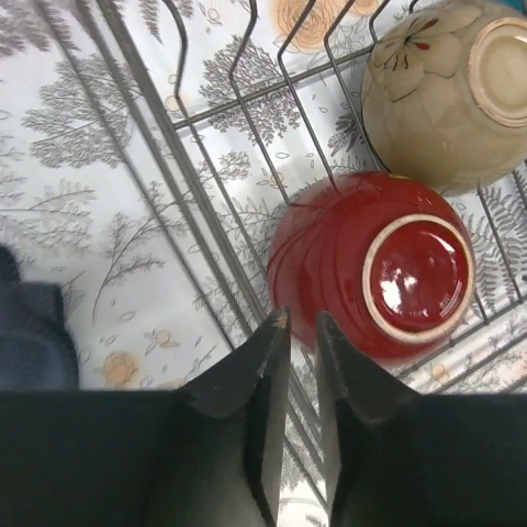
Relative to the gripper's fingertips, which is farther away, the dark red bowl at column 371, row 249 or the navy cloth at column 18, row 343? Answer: the navy cloth
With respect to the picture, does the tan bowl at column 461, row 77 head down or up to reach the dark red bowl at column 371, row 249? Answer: down
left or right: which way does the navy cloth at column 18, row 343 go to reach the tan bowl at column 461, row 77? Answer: right
